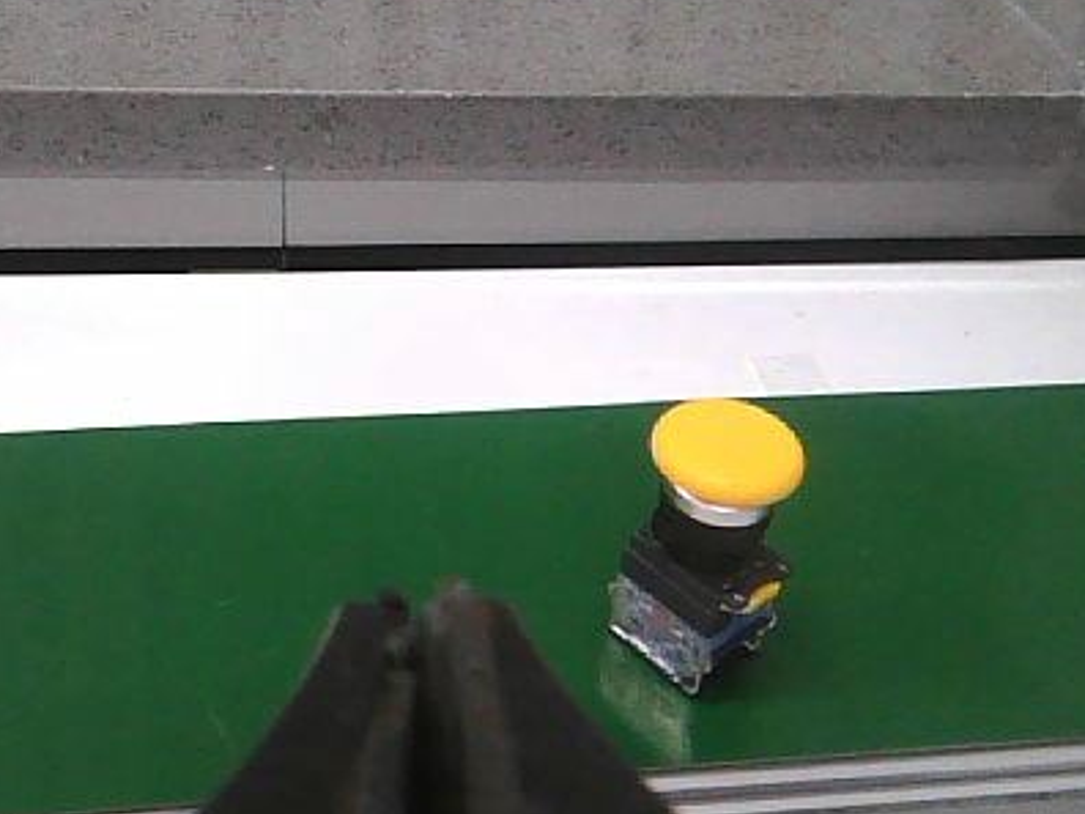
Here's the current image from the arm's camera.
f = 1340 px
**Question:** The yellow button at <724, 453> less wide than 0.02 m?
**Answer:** nope

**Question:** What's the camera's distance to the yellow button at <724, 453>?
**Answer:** It's 0.337 m away.

